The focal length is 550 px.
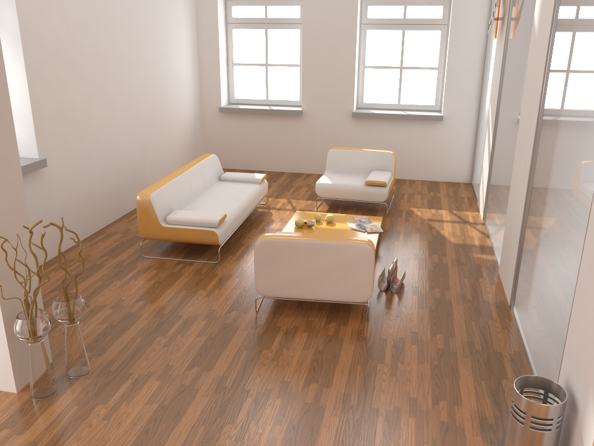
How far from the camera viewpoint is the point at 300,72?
860cm

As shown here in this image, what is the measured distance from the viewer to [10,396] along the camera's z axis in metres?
3.36

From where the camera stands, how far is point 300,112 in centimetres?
839

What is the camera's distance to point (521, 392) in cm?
286

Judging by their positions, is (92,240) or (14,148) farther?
(92,240)

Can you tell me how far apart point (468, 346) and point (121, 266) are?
3226mm

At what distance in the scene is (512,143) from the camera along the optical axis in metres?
5.09

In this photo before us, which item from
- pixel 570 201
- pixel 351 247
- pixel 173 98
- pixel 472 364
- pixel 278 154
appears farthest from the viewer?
pixel 278 154

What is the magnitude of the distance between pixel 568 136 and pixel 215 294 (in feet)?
9.66

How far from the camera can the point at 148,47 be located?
698cm

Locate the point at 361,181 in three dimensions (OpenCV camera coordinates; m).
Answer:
(0.82, -0.52, 6.90)

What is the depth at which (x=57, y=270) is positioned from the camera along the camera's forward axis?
16.9ft

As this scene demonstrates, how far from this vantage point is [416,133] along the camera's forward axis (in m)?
8.20

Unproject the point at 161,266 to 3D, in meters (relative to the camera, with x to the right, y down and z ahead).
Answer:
(-1.29, 0.41, 5.25)

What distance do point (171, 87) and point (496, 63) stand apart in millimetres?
4300

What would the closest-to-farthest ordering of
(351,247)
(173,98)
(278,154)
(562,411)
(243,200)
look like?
(562,411)
(351,247)
(243,200)
(173,98)
(278,154)

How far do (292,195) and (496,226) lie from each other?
2.87 m

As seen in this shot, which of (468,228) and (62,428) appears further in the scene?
(468,228)

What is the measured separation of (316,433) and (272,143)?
6187 mm

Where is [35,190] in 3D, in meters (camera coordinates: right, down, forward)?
(-2.42, -0.30, 5.09)

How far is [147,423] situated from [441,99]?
6.71 metres

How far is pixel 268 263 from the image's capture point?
13.7 feet
